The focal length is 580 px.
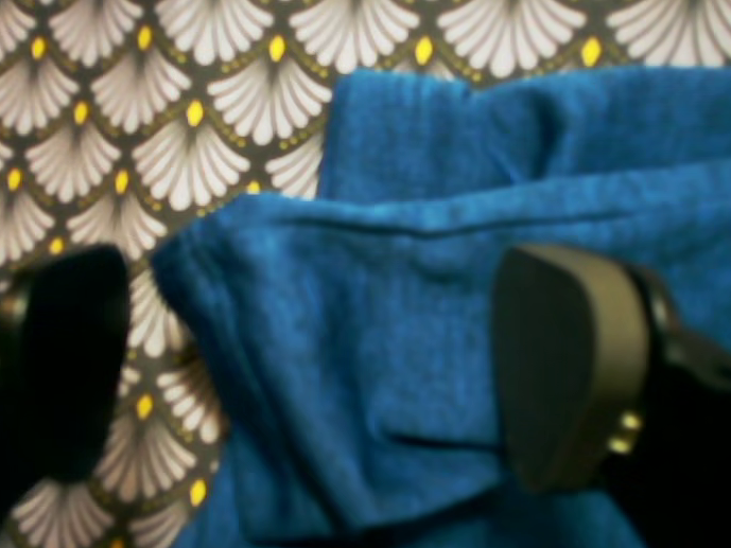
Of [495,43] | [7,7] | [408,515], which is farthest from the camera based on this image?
[7,7]

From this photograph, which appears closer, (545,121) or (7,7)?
(545,121)

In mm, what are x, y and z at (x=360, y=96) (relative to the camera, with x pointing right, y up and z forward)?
(-2, 41, 139)

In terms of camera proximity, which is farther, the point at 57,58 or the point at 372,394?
the point at 57,58

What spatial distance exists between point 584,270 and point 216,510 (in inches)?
4.13

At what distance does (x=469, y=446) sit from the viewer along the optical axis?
130 mm

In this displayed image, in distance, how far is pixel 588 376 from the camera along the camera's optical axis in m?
0.076

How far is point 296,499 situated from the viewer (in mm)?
132

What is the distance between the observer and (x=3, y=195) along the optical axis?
0.168m

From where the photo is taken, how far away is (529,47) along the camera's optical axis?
149 mm

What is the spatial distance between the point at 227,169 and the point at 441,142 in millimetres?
59

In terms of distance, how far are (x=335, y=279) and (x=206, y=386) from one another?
0.049m

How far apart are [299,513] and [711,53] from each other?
5.60 inches

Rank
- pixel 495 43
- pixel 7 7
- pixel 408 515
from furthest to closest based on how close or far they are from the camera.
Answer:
pixel 7 7 → pixel 495 43 → pixel 408 515

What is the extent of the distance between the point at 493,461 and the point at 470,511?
0.043 ft

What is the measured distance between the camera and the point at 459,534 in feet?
0.428

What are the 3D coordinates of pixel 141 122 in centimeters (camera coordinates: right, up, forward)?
(-6.4, 4.3, 16.2)

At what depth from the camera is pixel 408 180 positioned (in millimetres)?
136

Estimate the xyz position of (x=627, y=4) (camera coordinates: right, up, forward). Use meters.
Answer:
(0.061, 0.063, 0.147)

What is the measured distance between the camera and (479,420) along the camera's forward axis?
0.130 m

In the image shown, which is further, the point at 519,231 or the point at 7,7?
the point at 7,7

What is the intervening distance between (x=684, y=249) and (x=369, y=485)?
8.7 centimetres

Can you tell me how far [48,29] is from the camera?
17.3cm
